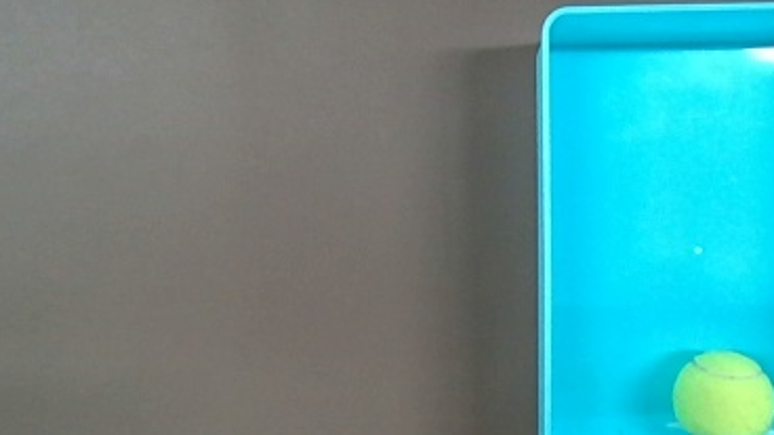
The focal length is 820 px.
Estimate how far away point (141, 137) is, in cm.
57.9
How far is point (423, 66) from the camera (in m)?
0.569
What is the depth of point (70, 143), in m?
0.582
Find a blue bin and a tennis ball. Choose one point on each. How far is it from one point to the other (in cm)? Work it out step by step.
Blue bin: at (749, 160), depth ≈ 56.6 cm
Tennis ball: at (722, 391), depth ≈ 53.0 cm
Difference in the image plane ≈ 15.6 cm
Depth difference = 56.6 - 53.0 = 3.6 cm
Distance = sqrt(difference in the image plane^2 + depth difference^2) = sqrt(15.6^2 + 3.6^2) = 16.0 cm
